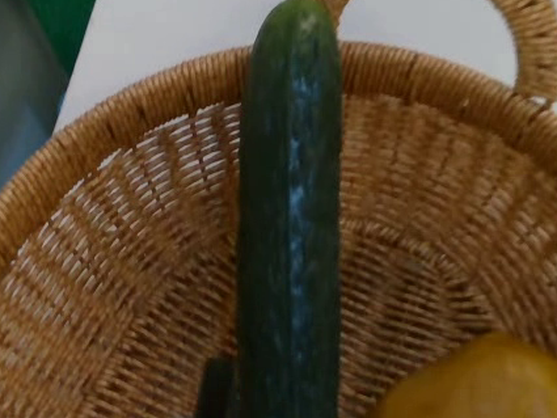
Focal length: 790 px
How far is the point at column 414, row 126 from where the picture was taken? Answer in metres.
around 0.345 m

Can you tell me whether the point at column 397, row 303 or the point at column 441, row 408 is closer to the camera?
the point at column 441, row 408

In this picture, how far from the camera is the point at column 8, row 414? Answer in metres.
around 0.318 m

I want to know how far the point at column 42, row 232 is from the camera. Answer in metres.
around 0.325 m

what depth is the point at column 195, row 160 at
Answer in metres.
around 0.359 m

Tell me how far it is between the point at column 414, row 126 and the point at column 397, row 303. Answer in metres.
around 0.077 m

